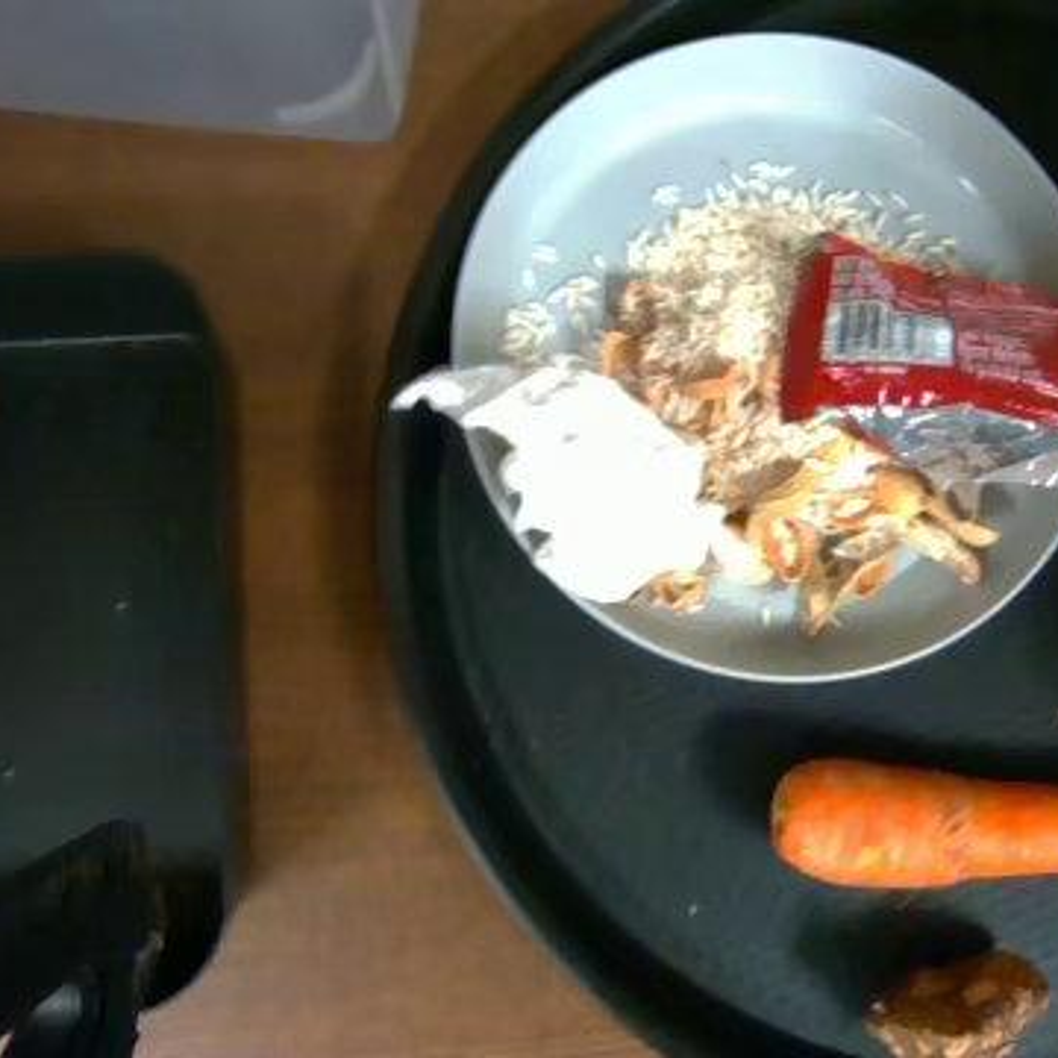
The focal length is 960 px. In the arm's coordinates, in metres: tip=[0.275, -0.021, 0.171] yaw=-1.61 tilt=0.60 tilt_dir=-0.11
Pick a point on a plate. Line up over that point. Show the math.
Plate: pixel (747, 104)
Where the gripper would land: (593, 737)
Gap right in the picture ≈ 0.043 m
Gap up in the picture ≈ 0.187 m
Picture right, in the arm's axes = (cos(yaw), sin(yaw)) = (cos(-1.61), sin(-1.61)) = (-0.039, -0.999)
Picture up, in the arm's axes = (-sin(yaw), cos(yaw)) = (0.999, -0.039)
Move = gap right × picture right + gap up × picture up = 0.043 × (-0.039, -0.999) + 0.187 × (0.999, -0.039) = (0.185, -0.050) m
Target = tip + move = (0.275, -0.021) + (0.185, -0.050) = (0.460, -0.071) m
Distance to move = √(0.185² + (-0.050)²) = 0.192 m
Lined up before the move (within 0.02 m)? 0.192 ≥ 0.02, so no
